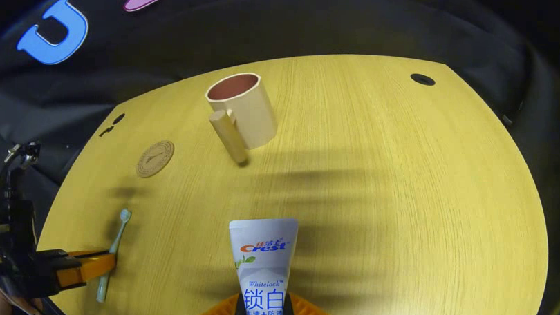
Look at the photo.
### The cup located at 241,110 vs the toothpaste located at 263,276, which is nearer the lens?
the toothpaste

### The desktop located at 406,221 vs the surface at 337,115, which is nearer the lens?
the desktop located at 406,221

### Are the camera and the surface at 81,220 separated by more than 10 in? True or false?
true

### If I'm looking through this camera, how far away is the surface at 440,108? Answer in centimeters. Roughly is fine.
33 cm

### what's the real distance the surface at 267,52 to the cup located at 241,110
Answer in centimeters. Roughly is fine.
35 cm

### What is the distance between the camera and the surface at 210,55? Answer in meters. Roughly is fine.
0.53 m

